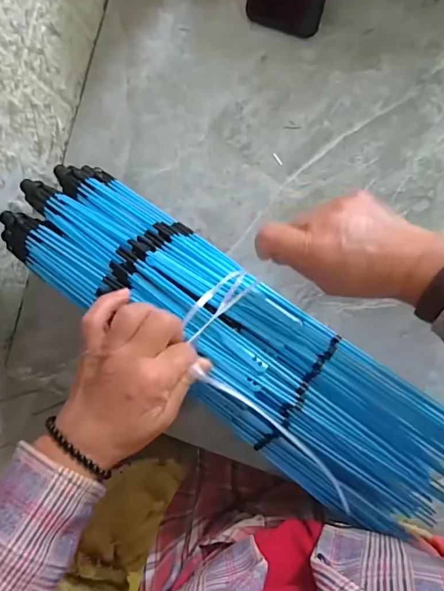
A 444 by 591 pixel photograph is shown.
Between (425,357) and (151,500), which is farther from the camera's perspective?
(151,500)

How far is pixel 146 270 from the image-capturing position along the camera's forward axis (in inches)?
15.58

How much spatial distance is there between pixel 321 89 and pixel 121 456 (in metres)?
0.420

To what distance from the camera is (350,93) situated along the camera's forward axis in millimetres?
485

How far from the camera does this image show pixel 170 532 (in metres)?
0.509

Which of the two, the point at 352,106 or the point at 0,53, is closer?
the point at 0,53

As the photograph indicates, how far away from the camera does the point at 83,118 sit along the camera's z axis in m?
0.532

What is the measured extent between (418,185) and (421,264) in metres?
0.191

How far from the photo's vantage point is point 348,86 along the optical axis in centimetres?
48.6

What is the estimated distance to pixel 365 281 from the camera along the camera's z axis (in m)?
0.325

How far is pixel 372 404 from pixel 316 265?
0.142 meters

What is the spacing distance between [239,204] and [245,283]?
0.127 meters

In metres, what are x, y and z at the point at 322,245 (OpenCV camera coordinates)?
(0.074, -0.035, 0.325)

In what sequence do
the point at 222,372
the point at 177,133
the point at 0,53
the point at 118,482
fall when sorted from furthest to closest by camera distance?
1. the point at 118,482
2. the point at 177,133
3. the point at 0,53
4. the point at 222,372

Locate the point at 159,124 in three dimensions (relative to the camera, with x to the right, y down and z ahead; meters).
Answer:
(-0.068, -0.186, 0.515)

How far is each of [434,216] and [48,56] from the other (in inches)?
16.66

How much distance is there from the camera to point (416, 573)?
0.246m

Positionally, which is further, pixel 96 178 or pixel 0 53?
pixel 96 178

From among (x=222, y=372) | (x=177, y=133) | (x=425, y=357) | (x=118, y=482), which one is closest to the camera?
(x=222, y=372)

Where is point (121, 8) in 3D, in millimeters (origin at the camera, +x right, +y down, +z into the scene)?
(-110, -313, 527)

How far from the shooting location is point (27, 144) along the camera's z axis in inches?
18.79

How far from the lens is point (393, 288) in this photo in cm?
32.1

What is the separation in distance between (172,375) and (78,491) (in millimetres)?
104
